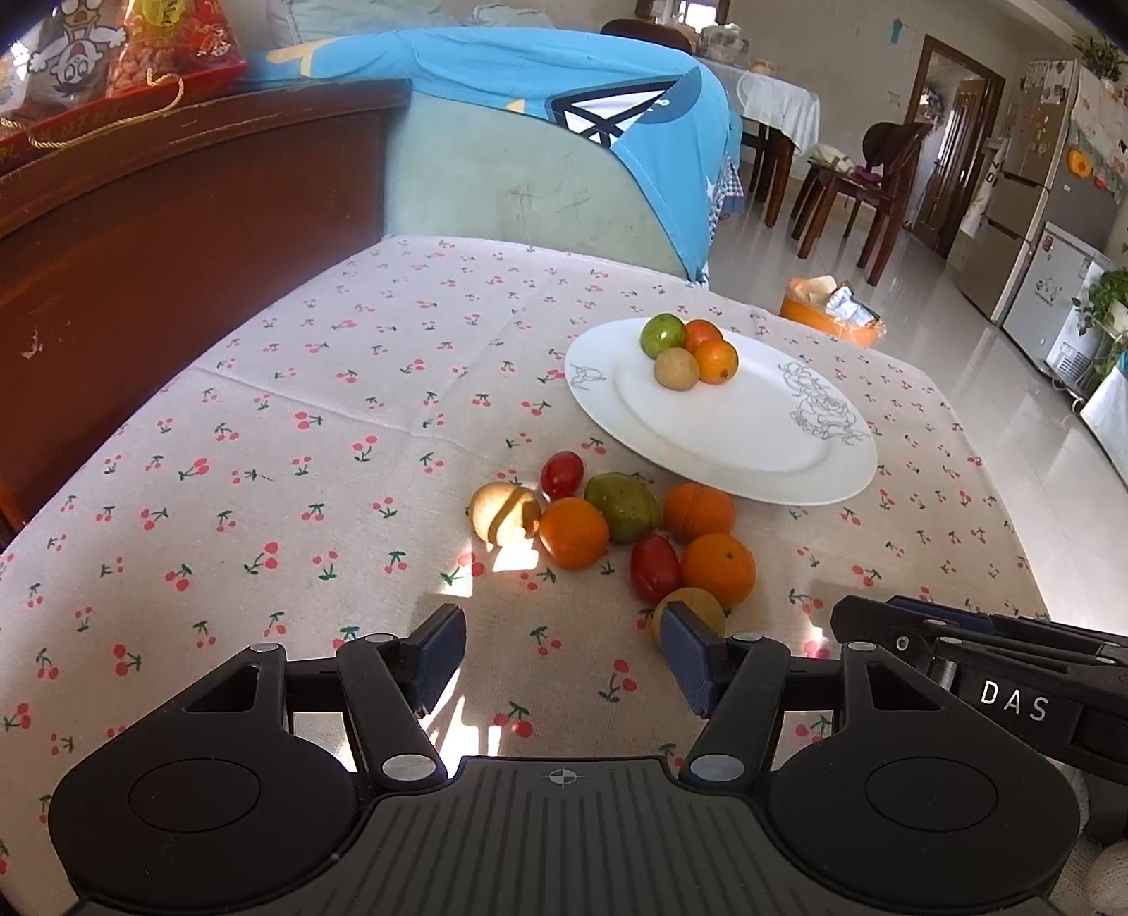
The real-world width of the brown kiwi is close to 2.9 centimetres.
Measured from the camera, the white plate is 29.8 centimetres away.
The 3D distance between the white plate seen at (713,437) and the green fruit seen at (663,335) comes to 8.4 centimetres.
